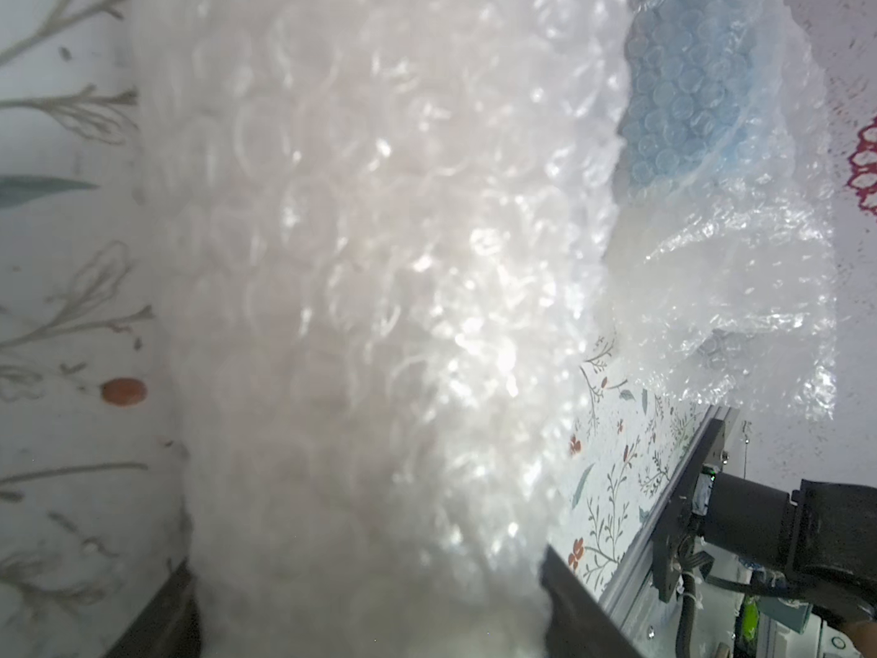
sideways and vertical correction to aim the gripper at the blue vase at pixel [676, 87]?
Right 13.4 cm / up 8.6 cm.

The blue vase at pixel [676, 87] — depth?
Approximately 18.9 cm.

